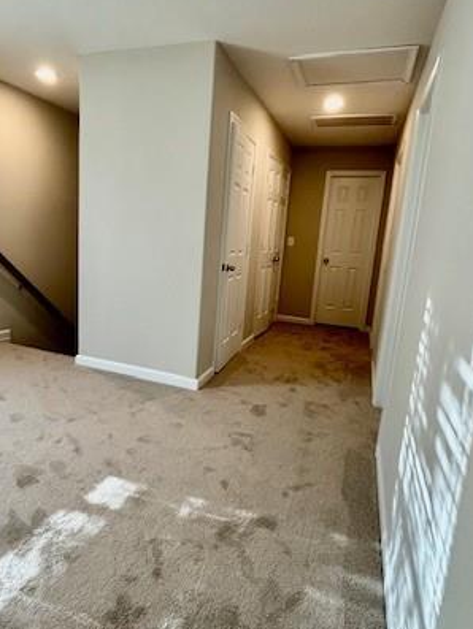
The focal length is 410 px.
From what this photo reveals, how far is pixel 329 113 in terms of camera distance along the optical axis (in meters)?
4.22

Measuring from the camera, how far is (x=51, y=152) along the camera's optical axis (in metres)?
4.30

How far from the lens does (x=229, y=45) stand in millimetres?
2838

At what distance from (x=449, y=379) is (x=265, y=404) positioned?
1976 mm

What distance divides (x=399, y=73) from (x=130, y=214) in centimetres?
230

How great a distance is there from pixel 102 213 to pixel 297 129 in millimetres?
2783

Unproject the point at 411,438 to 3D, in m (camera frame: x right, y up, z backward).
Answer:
(0.57, -0.41, -1.45)

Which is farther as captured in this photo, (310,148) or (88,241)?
(310,148)

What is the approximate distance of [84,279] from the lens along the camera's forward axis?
3310 mm

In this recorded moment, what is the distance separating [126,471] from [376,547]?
1137 millimetres

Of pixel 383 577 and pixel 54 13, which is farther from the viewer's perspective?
pixel 54 13

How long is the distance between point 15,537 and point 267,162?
160 inches

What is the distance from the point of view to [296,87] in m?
3.58

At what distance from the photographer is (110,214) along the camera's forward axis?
3.16 metres

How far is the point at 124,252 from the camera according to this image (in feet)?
10.4

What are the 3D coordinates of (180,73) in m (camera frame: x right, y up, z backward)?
(-0.41, 1.70, -2.85)

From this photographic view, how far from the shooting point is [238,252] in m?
3.80

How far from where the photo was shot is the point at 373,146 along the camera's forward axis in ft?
18.2

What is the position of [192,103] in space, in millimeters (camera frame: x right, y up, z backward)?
(-321, 1473, -2832)

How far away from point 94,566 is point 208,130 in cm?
260

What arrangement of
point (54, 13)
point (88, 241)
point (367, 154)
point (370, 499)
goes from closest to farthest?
point (370, 499) < point (54, 13) < point (88, 241) < point (367, 154)

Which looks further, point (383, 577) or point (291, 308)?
point (291, 308)

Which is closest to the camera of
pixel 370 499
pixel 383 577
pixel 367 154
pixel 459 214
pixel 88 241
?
pixel 459 214
